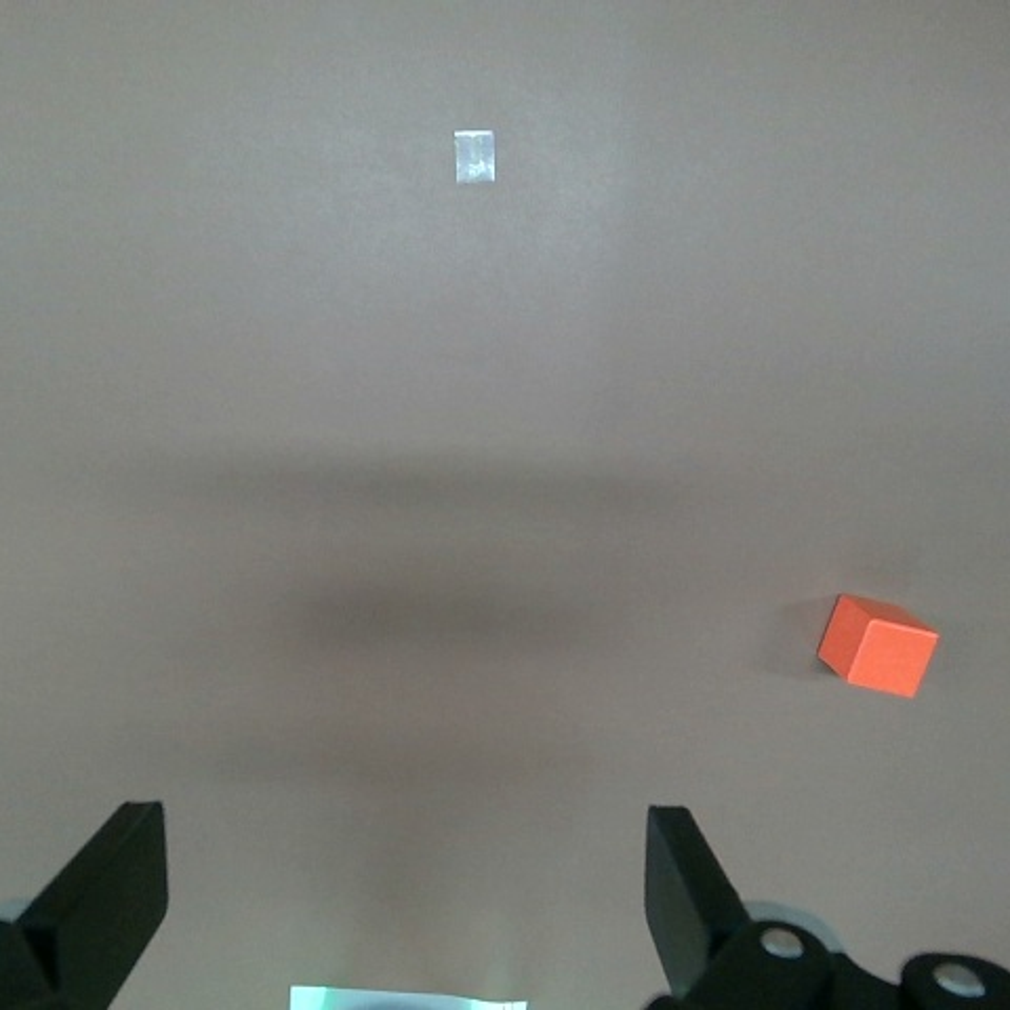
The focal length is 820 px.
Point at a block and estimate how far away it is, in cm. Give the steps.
Pixel: (878, 647)
Endpoints: (863, 685), (892, 604)
Span in pixels = √((892 - 863)² + (685 - 604)²) = 86 px
True span ≈ 6.2 cm
Distance from the camera = focal length · true span / span in pixels = 820 · 6.2 / 86 = 59.1 cm
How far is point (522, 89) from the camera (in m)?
0.498
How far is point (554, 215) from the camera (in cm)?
51.6
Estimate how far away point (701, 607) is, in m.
0.585
